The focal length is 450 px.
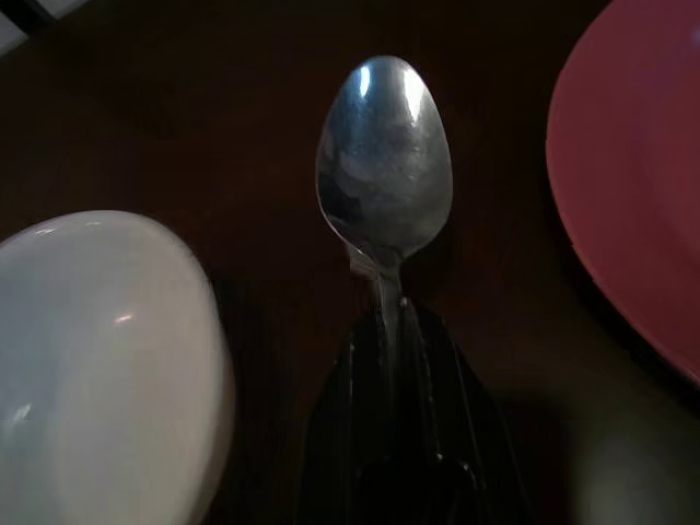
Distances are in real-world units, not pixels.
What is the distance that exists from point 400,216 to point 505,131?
77 millimetres

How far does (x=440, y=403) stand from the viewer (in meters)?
0.073

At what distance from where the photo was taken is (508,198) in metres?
0.157

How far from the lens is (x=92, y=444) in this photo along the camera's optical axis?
0.540 ft

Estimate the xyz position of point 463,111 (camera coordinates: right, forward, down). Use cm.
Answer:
(4.3, 18.0, -6.0)

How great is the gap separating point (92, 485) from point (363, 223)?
134 millimetres

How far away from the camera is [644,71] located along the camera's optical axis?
5.96 inches

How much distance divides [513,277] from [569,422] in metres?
0.045

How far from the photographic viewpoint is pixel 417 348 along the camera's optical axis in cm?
8.5

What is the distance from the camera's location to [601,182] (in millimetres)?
136

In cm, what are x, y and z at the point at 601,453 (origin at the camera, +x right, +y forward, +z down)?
(6.3, 11.7, 5.0)

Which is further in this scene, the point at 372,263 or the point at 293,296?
the point at 293,296

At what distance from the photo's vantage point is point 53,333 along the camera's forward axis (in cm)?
17.5

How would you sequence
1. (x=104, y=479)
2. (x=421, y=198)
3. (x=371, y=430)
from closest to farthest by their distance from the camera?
(x=371, y=430) → (x=421, y=198) → (x=104, y=479)

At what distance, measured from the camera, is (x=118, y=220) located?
157 millimetres

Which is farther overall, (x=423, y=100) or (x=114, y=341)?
(x=114, y=341)

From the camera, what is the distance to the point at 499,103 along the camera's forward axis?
0.176 metres

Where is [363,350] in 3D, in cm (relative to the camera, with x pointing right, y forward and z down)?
(0.2, 8.7, 1.7)

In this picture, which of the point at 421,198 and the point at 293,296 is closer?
the point at 421,198

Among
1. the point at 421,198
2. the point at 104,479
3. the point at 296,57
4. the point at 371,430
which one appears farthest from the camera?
the point at 296,57

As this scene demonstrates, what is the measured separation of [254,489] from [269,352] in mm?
44

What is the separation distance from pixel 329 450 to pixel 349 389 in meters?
0.012

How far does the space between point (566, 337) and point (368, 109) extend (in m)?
0.086
